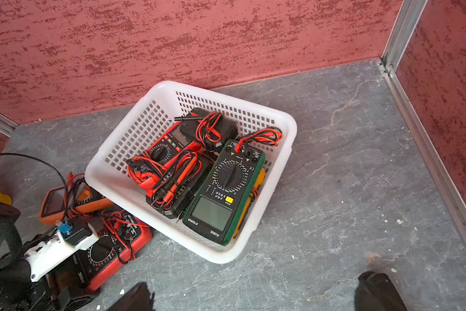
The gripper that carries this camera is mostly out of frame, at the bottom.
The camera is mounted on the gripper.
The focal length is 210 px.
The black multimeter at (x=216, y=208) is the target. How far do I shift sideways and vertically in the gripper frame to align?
To line the gripper up with the black multimeter at (x=216, y=208) in its own frame, it should move 6 centimetres left and 12 centimetres down.

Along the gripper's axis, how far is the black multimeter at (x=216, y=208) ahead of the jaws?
The along-axis distance from the fingertips to the black multimeter at (x=216, y=208) works out to 23 centimetres.

